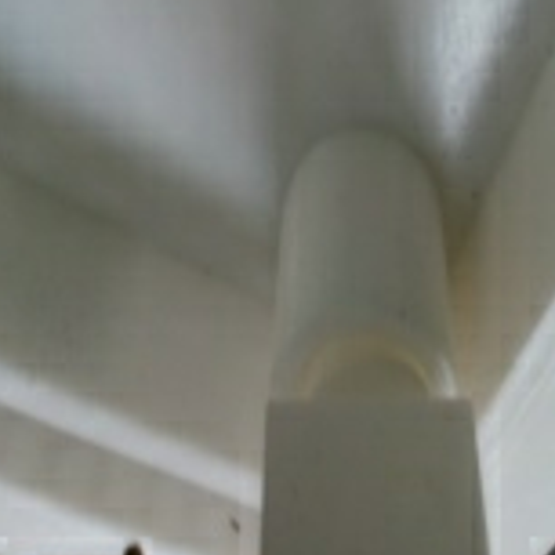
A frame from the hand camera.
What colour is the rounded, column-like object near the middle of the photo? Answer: It is a pale greyish white.
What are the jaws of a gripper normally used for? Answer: Grasping and holding things.
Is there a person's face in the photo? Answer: No, there isn't.
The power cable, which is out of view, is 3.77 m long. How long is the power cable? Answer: 3.77 m
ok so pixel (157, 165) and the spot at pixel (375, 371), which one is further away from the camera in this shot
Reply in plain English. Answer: Pixel (157, 165) is further away.
